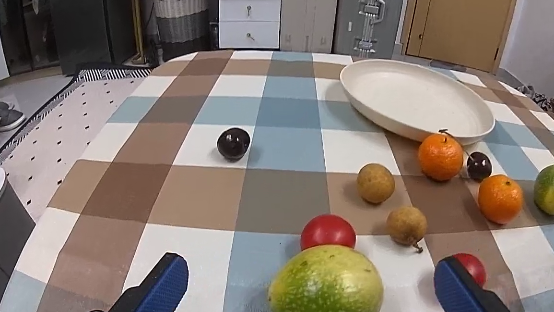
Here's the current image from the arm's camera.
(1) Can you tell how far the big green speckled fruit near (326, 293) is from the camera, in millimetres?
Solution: approximately 145 millimetres
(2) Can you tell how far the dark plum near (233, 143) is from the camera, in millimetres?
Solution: approximately 302 millimetres
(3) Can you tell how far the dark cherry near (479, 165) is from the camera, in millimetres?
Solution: approximately 314 millimetres
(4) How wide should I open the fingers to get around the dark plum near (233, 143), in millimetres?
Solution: approximately 36 millimetres
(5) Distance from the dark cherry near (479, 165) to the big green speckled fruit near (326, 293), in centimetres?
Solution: approximately 26.8 centimetres
